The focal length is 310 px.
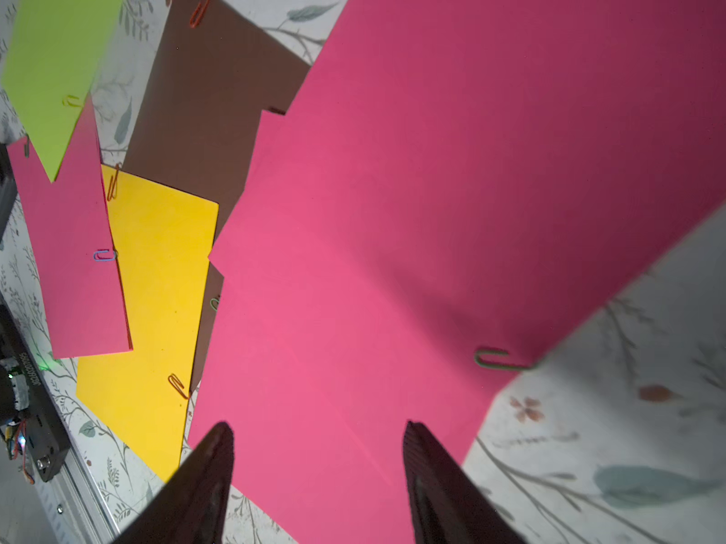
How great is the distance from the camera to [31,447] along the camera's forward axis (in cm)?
28.6

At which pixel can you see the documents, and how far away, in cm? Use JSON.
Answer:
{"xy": [154, 307], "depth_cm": 20.6}

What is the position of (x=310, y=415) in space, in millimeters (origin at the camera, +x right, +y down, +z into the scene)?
(-30, 72, 164)

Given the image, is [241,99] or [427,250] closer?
[427,250]

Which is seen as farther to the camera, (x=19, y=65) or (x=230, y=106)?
(x=19, y=65)

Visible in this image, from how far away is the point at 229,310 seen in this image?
177 mm

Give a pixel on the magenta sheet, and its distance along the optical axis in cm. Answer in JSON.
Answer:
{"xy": [370, 282], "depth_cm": 14.4}

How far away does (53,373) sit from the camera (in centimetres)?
27.8

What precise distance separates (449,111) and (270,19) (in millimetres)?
108

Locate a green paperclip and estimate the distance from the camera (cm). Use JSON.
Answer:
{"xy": [499, 359], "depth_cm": 13.0}

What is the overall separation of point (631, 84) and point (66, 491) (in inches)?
20.23

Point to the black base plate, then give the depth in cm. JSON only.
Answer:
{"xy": [41, 413], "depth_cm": 27.6}

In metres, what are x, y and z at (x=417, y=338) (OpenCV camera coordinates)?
(0.023, 0.027, 0.139)

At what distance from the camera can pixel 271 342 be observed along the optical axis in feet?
0.551

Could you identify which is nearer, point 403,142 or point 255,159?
point 403,142

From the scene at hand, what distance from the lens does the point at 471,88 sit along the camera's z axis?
0.407 feet

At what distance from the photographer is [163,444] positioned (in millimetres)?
217

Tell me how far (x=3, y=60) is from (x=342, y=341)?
1.470 feet

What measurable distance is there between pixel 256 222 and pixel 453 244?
0.103 metres

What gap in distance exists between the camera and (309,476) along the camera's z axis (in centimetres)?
16.8

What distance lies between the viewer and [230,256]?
0.172 m
